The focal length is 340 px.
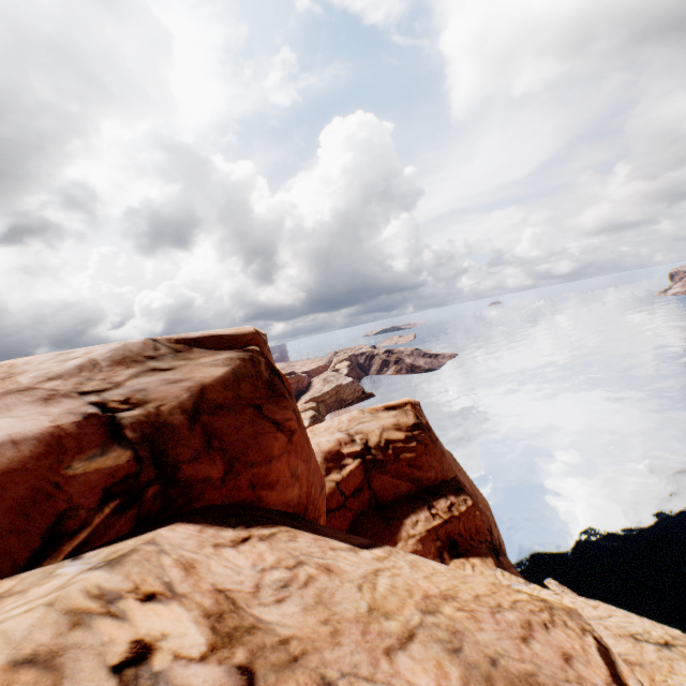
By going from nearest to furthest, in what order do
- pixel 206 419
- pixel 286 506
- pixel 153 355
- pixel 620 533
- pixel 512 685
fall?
pixel 512 685, pixel 206 419, pixel 286 506, pixel 153 355, pixel 620 533

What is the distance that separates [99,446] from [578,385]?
302 ft

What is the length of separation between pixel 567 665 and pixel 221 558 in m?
5.42

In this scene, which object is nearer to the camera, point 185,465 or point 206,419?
point 185,465

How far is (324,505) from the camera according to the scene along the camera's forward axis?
11.2m

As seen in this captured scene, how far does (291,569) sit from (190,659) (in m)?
2.18

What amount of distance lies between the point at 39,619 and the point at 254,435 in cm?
511

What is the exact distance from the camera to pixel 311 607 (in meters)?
4.69

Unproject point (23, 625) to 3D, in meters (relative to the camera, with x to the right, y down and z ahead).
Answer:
(-2.89, 2.55, 3.10)

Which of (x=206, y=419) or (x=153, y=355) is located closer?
(x=206, y=419)

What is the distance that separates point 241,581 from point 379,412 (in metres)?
23.5

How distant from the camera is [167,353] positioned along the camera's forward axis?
9.41 meters

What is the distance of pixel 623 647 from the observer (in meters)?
10.7

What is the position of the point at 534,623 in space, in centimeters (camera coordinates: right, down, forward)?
(328, 481, 588)

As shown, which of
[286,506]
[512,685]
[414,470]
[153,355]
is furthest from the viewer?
[414,470]

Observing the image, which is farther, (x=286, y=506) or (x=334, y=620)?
(x=286, y=506)

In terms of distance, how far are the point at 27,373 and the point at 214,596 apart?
6855 mm

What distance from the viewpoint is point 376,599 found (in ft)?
17.1

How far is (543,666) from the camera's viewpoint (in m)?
4.95

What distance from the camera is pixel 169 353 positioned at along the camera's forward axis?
9.44 meters

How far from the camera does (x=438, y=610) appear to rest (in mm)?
5355

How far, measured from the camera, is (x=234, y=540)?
228 inches

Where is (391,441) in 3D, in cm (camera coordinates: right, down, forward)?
(342, 688, 2406)
